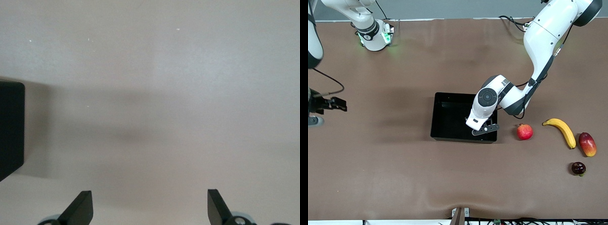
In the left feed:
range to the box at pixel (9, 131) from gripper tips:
17.6 in.
